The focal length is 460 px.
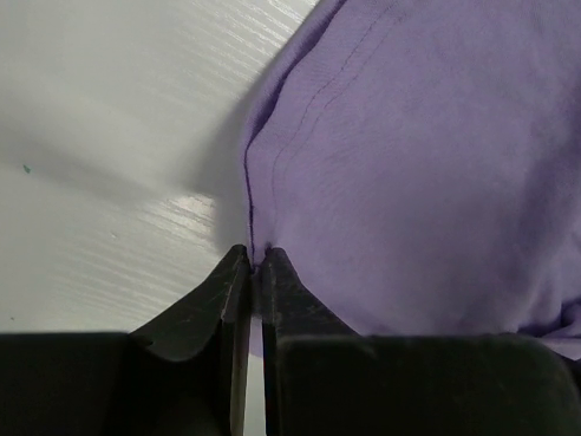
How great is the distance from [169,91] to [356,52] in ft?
0.20

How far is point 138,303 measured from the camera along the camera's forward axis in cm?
17.6

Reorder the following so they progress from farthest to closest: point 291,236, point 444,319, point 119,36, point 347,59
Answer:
point 444,319
point 291,236
point 347,59
point 119,36

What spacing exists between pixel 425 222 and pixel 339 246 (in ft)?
0.13

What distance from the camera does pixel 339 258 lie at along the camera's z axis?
7.66 inches

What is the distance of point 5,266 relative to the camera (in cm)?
15.4

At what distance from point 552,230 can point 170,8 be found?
18.7 centimetres

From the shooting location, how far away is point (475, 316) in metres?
0.24

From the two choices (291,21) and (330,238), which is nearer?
(291,21)

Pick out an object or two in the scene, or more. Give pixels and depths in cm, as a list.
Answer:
- t-shirt (462,128): 17.9 cm

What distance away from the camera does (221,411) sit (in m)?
0.07

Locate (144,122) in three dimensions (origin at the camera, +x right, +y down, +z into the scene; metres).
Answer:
(-0.046, -0.030, 0.144)

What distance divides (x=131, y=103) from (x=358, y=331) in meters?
0.14

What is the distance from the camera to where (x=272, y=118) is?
15.5 centimetres

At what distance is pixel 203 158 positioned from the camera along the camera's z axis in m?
0.15

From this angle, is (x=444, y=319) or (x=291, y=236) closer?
(x=291, y=236)

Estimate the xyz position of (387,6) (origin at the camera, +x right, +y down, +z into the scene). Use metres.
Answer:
(0.031, -0.068, 0.147)

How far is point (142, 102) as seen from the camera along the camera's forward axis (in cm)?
14.1
